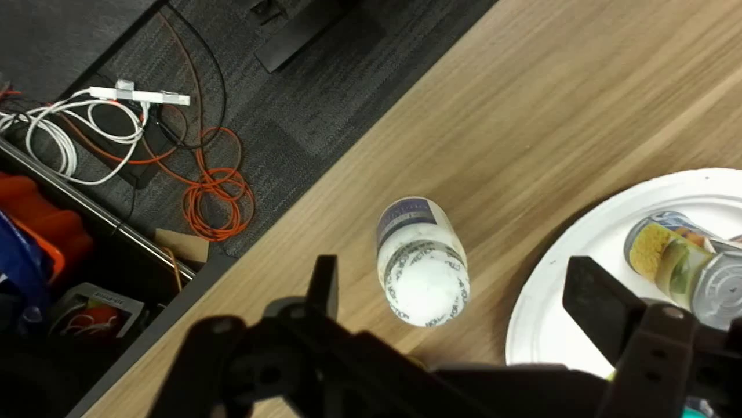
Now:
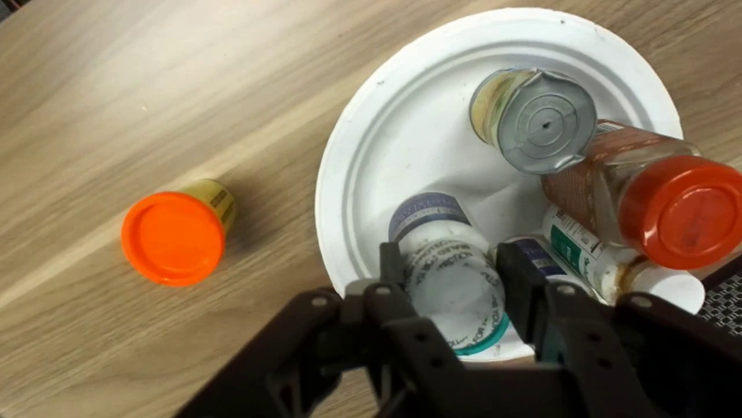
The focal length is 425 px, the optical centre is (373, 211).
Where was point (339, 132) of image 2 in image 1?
[522, 307]
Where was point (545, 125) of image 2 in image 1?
[732, 290]
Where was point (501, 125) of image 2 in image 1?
[694, 299]
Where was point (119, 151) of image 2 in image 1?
hidden
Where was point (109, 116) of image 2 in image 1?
hidden
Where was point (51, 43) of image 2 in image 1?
[264, 283]
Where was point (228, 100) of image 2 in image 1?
hidden
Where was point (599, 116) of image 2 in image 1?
out of view
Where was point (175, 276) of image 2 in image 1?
out of view
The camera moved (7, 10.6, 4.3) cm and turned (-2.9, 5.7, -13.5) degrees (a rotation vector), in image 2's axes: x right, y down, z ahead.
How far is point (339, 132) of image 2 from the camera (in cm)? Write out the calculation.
Match in image 1: (522, 307)
Lens distortion: small
Without the rotation = (522, 307) rotated by (2.9, -5.7, 13.5) degrees = (452, 309)
Shift in y = 309 - 132 = 177 px
Pixels from centre = 309 - 211 = 98 px
Depth = (focal length * move down - pixels from centre * move ahead) / shift = (425 * 10.6 - 98 * 4.3) / 177 = (4505 - 421.4) / 177 = 4083.6 / 177 = 23.1 cm
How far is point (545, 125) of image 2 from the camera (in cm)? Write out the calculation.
Match in image 1: (732, 290)
Lens distortion: small
Without the rotation = (732, 290) rotated by (2.9, -5.7, 13.5) degrees = (639, 333)
Shift in y = 333 - 125 = 208 px
Pixels from centre = 333 - 211 = 122 px
Depth = (focal length * move down - pixels from centre * move ahead) / shift = (425 * 10.6 - 122 * 4.3) / 208 = (4505 - 524.6) / 208 = 3980.4 / 208 = 19.1 cm
